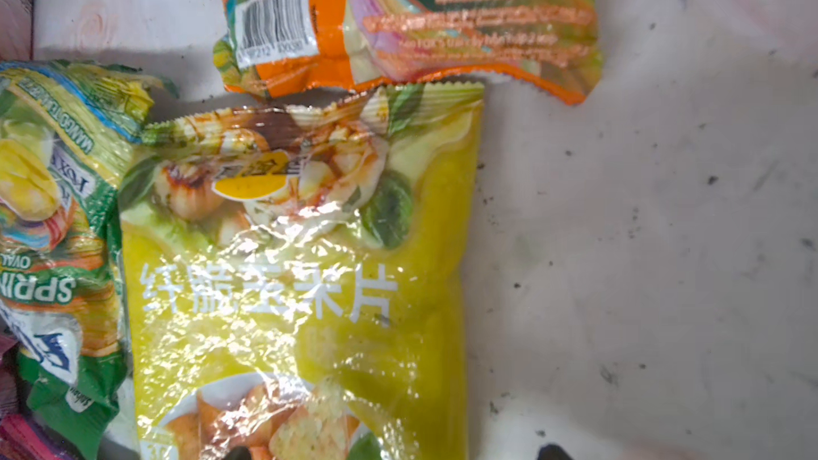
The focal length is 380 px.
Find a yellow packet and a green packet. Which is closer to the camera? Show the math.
Yellow packet: pixel (297, 214), depth ~ 10.9 cm
Green packet: pixel (66, 112), depth ~ 15.3 cm
Compare the depths: 10.9 < 15.3
Answer: yellow packet
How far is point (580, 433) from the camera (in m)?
0.109
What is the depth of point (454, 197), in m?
0.102
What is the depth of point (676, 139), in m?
0.098
